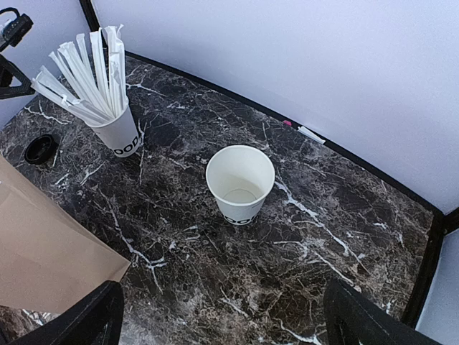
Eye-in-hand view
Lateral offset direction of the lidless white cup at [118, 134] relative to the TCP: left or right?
left

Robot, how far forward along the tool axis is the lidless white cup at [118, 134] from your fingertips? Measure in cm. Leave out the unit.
33.1

